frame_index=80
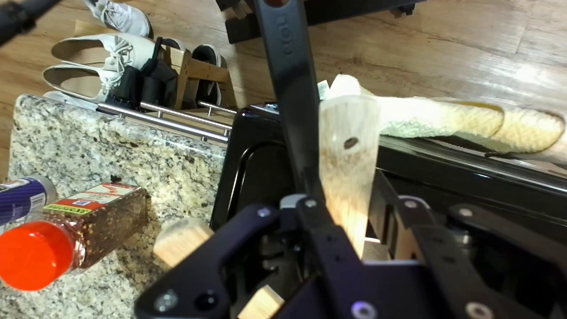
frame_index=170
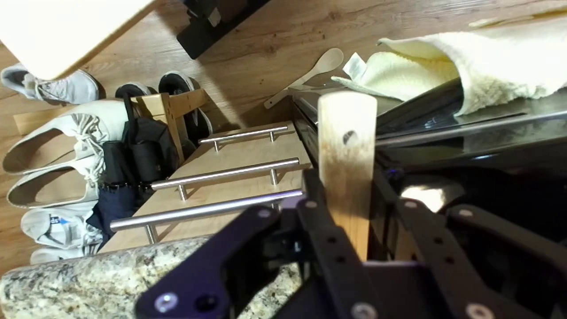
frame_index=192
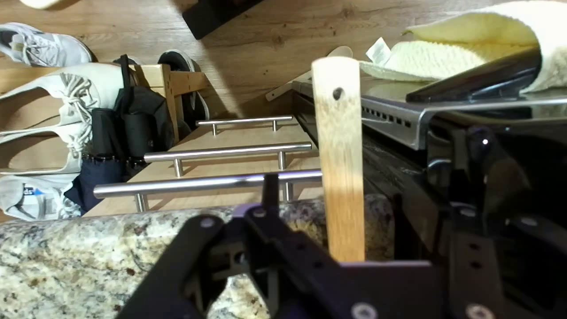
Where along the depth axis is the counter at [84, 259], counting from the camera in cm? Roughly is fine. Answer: Approximately 20 cm.
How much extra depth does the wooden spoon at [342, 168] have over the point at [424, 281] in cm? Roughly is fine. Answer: Approximately 10 cm.
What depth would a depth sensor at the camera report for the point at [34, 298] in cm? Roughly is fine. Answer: Approximately 20 cm.
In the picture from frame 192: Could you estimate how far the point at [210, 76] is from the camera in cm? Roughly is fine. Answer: Approximately 97 cm.
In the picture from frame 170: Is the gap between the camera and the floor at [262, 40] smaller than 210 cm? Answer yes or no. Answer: Yes.
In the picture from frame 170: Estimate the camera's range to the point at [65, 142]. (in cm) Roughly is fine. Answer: Approximately 57 cm.
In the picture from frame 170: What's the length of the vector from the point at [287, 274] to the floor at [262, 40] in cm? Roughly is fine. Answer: Approximately 87 cm.
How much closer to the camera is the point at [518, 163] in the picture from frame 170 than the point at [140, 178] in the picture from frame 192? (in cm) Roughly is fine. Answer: 22 cm.
